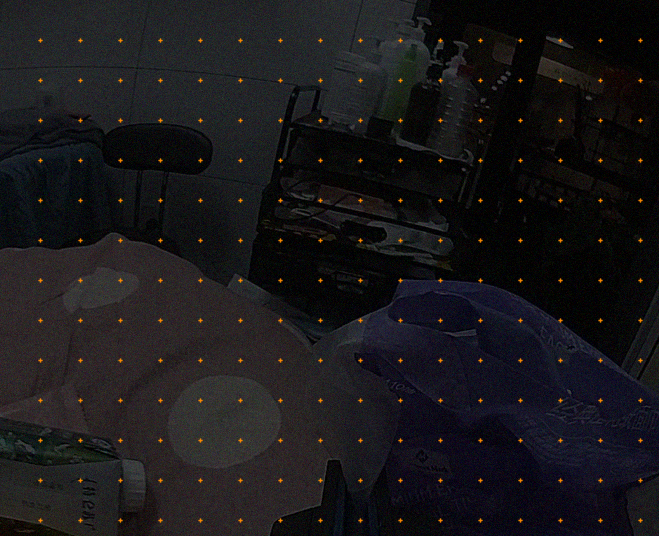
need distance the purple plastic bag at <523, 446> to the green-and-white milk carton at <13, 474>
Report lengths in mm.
207

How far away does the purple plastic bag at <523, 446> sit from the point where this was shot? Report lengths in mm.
115

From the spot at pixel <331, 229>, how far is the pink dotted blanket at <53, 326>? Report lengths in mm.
509

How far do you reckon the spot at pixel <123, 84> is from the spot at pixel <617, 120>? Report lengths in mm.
4208

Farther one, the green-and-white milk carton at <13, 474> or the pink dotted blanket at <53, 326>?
pink dotted blanket

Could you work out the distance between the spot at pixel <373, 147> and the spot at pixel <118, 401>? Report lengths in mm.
688

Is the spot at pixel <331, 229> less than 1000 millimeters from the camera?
yes

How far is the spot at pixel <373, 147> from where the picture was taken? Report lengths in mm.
858

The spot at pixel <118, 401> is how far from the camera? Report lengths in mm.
271

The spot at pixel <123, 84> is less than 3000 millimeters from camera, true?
yes

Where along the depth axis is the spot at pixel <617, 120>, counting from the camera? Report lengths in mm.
3857

